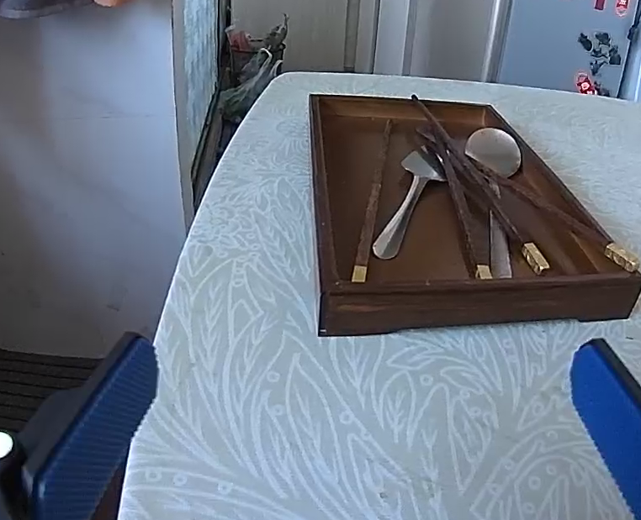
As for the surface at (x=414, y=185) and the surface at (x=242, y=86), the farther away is the surface at (x=242, y=86).
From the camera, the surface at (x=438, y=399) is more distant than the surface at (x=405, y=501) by 42 millimetres.
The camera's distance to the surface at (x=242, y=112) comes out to 1913 millimetres.
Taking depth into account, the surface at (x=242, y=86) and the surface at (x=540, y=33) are 1213 millimetres apart.
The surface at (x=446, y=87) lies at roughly 610 millimetres from the camera.
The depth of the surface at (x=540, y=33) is 1030 millimetres.
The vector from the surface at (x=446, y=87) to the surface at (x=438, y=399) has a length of 487 millimetres.
